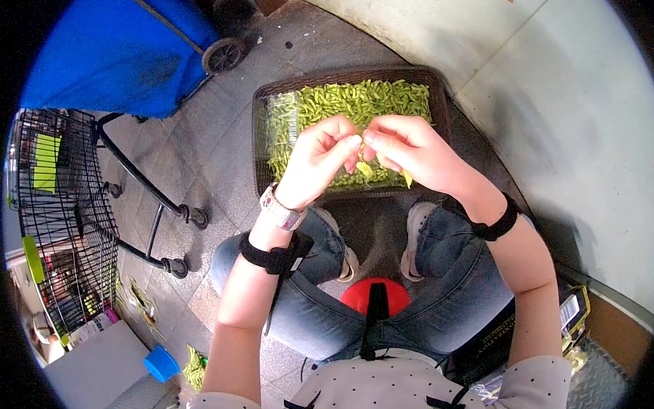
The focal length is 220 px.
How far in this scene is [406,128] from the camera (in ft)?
0.609

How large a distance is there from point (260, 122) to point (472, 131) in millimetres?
760

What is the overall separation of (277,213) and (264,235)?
3.2 cm

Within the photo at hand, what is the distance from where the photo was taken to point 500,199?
7.05 inches

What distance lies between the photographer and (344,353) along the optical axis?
398mm

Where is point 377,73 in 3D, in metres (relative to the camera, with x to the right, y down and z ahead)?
(0.160, -0.435, 0.625)

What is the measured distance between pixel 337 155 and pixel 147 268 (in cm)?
146.5

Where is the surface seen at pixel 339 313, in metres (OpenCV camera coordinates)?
(0.024, 0.226, 0.419)

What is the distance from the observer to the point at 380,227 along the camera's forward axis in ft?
2.347

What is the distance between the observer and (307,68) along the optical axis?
2.403ft

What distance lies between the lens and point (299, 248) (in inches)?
12.24

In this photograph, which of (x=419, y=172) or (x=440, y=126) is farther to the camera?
(x=440, y=126)

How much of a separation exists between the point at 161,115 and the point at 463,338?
1547mm

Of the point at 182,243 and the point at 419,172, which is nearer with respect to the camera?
the point at 419,172

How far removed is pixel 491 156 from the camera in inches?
25.34

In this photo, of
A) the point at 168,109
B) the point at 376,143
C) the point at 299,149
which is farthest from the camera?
the point at 168,109

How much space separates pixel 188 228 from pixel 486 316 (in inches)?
44.02

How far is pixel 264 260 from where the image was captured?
0.838ft

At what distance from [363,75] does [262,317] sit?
2.359ft

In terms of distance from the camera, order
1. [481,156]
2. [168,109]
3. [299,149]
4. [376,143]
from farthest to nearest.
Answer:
[168,109] → [481,156] → [299,149] → [376,143]

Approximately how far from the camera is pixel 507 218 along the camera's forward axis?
18.1 cm

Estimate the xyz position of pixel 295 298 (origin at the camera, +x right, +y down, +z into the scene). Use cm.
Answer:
(-5.5, 16.0, 35.2)
